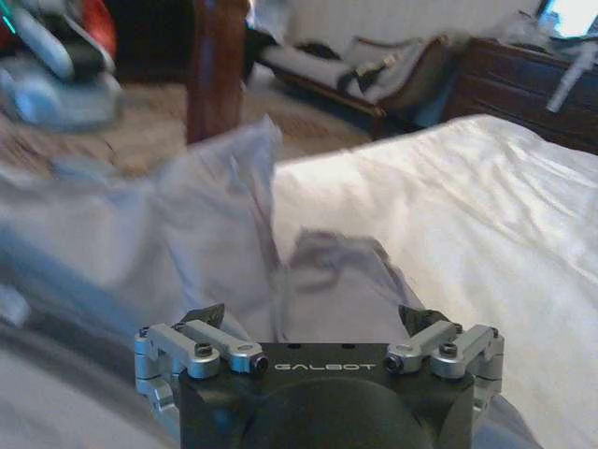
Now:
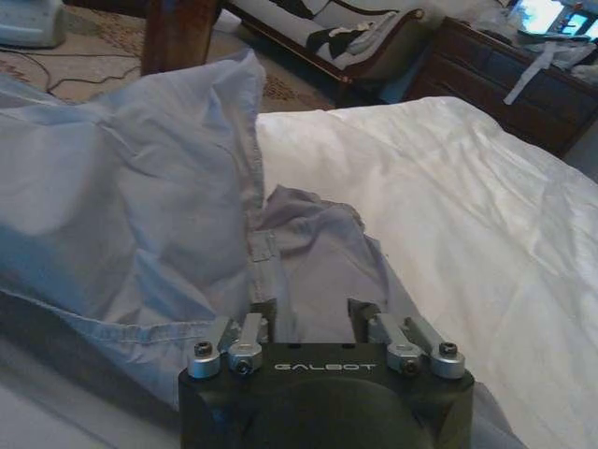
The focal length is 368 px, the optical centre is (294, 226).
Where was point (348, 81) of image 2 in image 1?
[380, 113]
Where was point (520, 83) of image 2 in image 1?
[561, 88]
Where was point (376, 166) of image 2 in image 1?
[400, 197]
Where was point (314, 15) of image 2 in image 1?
[341, 57]
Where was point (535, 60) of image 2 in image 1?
[574, 62]
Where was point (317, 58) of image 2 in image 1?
[348, 96]
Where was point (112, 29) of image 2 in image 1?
[161, 100]
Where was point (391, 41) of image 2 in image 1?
[418, 69]
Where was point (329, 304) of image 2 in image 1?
[354, 330]
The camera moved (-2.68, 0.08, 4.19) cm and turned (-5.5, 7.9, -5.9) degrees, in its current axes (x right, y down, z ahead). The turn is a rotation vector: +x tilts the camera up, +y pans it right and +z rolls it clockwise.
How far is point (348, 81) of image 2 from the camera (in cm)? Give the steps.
In image 1: (380, 113)
Lens distortion: small
Without the rotation = (380, 113) rotated by (5.5, -7.9, 5.9) degrees = (343, 84)
Disparity in x = 343 - 348 = -5 px, too small to triangulate
Depth by eye ≈ 278.3 cm
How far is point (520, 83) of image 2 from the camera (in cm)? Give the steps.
In image 1: (561, 88)
Lens distortion: small
Without the rotation = (561, 88) rotated by (5.5, -7.9, 5.9) degrees = (511, 85)
Disparity in x = 511 - 520 = -9 px, too small to triangulate
Depth by eye ≈ 233.1 cm
